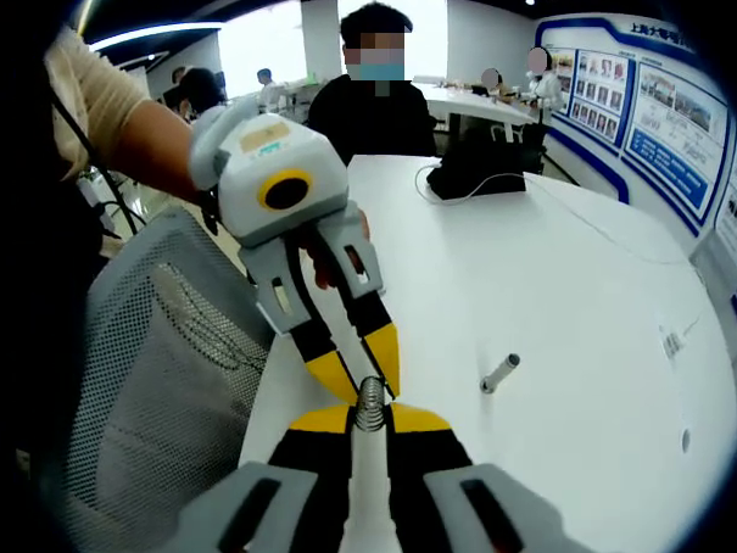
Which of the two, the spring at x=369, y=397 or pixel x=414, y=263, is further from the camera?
pixel x=414, y=263

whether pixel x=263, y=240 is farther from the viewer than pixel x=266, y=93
no

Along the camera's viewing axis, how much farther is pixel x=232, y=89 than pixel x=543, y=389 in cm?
297 cm

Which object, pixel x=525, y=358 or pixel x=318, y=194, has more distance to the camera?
pixel x=525, y=358

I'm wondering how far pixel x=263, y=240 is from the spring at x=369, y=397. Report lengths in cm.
11 cm

